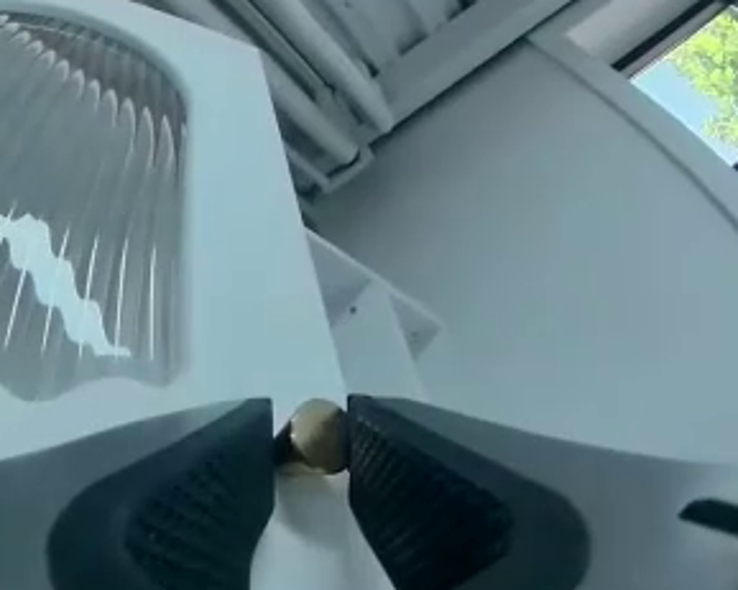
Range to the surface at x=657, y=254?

roughly 93.2 centimetres

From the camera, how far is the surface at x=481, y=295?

roughly 114.8 centimetres

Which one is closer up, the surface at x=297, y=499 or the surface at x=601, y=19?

the surface at x=297, y=499

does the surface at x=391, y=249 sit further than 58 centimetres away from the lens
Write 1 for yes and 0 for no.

1

